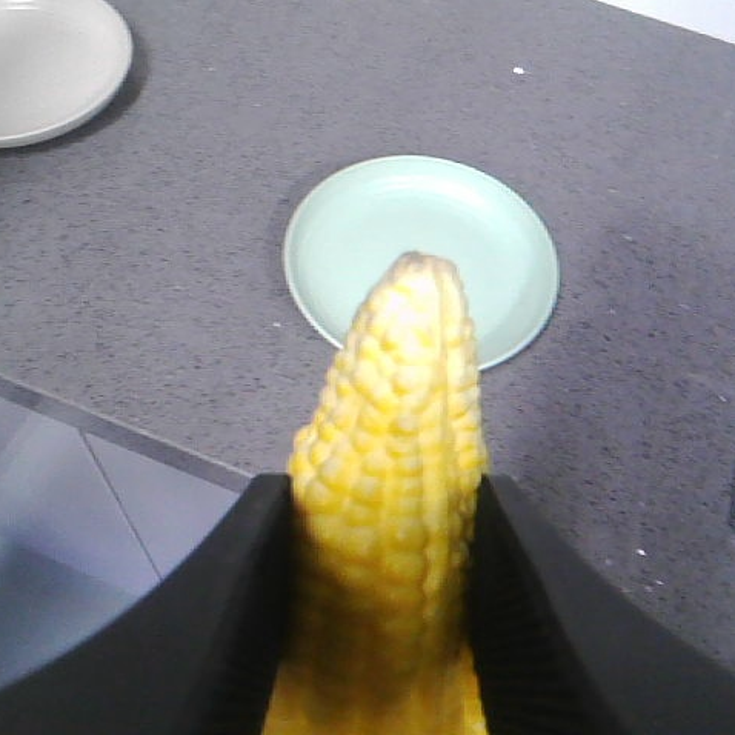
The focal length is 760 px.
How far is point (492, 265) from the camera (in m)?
0.55
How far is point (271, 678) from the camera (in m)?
0.07
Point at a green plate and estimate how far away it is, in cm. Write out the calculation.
Pixel: (383, 208)
Edges: (287, 237), (559, 278)
Size in pixels = sqrt((559 - 287)^2 + (278 - 237)^2) = 275 px
Actual size: about 19.2 cm
Distance from the camera = focal length * actual size / size in pixels = 760 * 19.2 / 275 = 53.1 cm
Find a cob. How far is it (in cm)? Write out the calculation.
Pixel: (391, 457)
Edges: (294, 494), (474, 495)
Size in pixels = sqrt((474 - 294)^2 + (495 - 494)^2) = 180 px
Actual size: about 2.6 cm
Distance from the camera = focal length * actual size / size in pixels = 760 * 2.6 / 180 = 11.0 cm
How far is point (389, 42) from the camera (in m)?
0.70
